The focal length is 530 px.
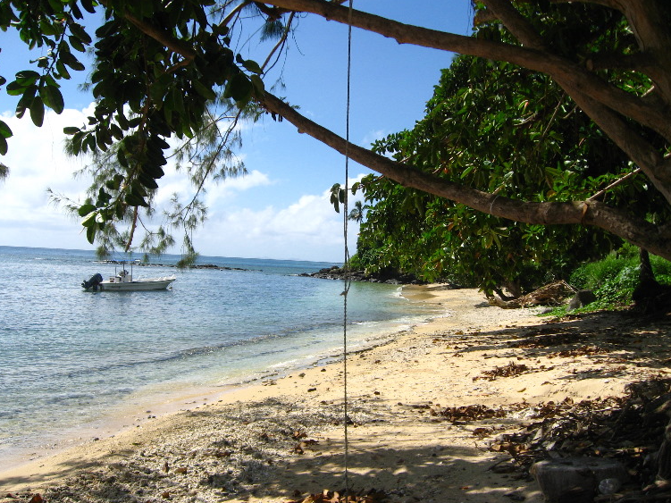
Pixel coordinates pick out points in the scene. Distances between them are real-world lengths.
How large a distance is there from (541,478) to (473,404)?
2931mm

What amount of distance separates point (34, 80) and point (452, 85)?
868cm

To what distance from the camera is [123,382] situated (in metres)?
11.0

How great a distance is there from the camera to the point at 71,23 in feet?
12.4

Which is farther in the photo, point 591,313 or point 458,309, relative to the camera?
point 458,309

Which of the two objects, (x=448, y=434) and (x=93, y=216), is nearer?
(x=93, y=216)

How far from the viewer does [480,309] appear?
23.6m

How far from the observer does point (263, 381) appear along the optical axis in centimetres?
1025

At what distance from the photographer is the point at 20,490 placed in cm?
466

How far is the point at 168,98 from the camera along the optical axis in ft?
9.61

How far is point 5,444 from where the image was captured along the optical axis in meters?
7.05

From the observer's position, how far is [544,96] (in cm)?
548

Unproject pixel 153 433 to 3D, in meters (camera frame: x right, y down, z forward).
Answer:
(-2.28, 2.28, 6.57)

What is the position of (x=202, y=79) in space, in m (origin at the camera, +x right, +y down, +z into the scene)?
(-0.80, -1.03, 3.16)

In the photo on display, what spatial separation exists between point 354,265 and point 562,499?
159 ft

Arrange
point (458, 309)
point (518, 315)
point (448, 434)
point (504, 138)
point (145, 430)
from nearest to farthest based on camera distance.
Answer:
point (448, 434) → point (504, 138) → point (145, 430) → point (518, 315) → point (458, 309)

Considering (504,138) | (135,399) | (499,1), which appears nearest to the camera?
(499,1)

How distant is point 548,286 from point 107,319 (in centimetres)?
1828

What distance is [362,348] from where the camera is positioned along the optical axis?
45.3ft

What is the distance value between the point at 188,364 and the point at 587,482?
37.6ft

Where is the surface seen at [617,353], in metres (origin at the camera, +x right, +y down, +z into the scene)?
(4.04, 1.46, 7.55)

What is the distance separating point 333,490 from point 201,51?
3134 mm

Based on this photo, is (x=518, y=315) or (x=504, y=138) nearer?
(x=504, y=138)
